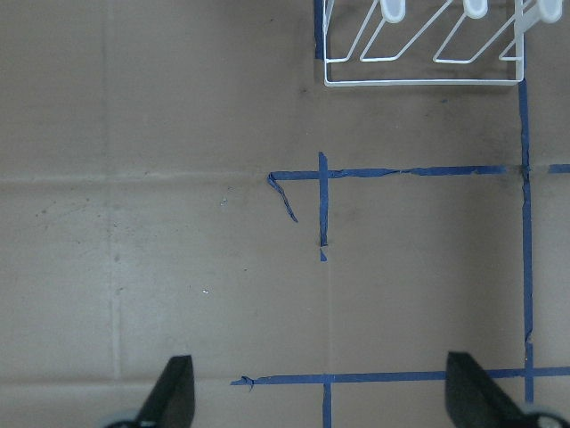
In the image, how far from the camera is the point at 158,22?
485 mm

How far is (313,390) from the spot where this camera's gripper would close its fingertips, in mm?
360

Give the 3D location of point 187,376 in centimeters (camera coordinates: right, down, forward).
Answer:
(-3.3, 5.4, 13.8)

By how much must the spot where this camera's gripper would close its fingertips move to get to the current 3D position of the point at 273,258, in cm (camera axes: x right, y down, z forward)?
(-2.7, -0.6, 32.6)

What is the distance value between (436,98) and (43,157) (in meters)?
0.467

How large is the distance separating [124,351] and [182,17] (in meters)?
0.398

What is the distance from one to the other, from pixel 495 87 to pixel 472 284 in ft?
0.764

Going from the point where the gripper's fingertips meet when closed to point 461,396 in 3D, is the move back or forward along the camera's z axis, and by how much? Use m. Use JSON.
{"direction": "back", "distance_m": 0.028}

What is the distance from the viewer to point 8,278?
48.7 cm

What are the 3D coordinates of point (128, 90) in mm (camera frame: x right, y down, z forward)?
(-185, -145, 485)

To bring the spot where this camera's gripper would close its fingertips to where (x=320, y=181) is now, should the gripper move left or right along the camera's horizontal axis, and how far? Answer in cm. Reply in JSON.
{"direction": "right", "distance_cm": 2.7}

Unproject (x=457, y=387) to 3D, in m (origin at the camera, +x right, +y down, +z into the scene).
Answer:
(0.056, 0.057, 0.135)

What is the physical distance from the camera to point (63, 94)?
48.5cm

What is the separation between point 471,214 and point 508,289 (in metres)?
0.099

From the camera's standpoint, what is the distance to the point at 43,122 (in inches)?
19.11

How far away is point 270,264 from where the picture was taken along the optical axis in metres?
0.486

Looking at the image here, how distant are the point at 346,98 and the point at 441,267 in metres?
0.228

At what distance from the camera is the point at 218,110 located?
0.486 metres

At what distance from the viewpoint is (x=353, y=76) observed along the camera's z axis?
1.590 ft

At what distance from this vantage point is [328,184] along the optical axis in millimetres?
486

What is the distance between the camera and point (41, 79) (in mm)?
485

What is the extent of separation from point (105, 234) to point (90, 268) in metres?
0.044
